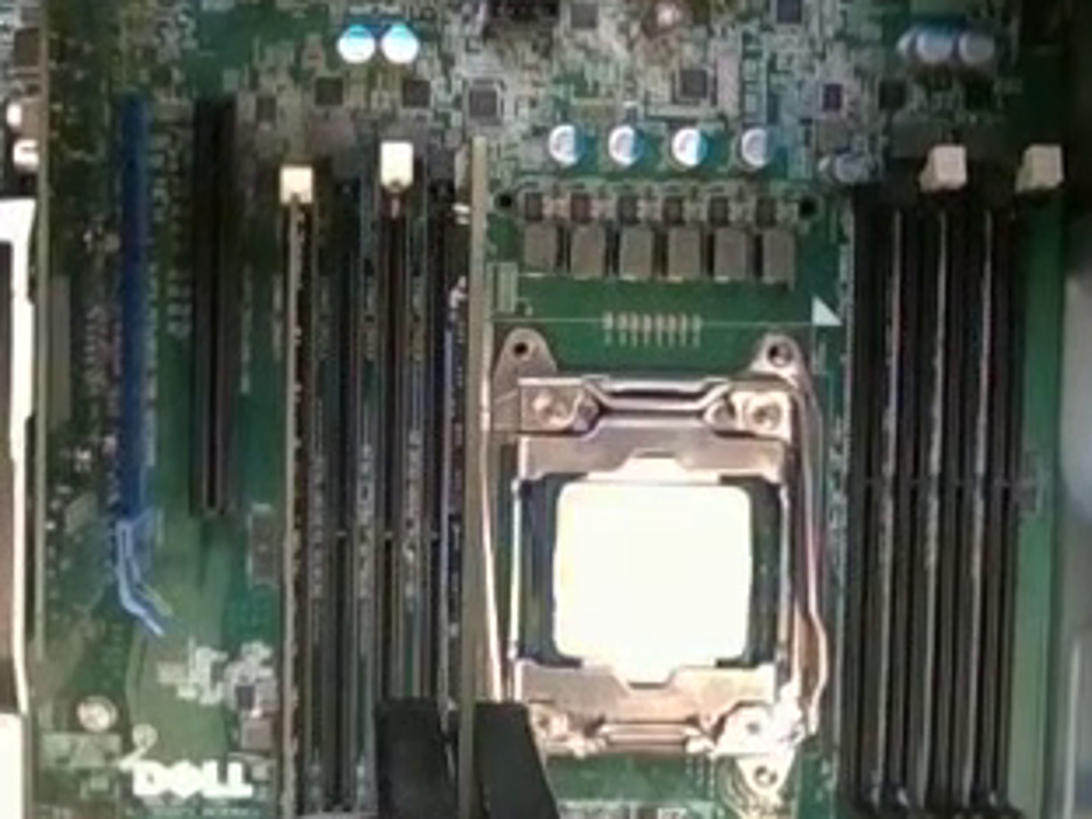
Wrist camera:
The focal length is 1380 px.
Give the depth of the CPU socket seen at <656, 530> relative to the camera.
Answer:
~298 mm
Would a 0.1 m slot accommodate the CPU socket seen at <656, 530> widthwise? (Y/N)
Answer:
Y
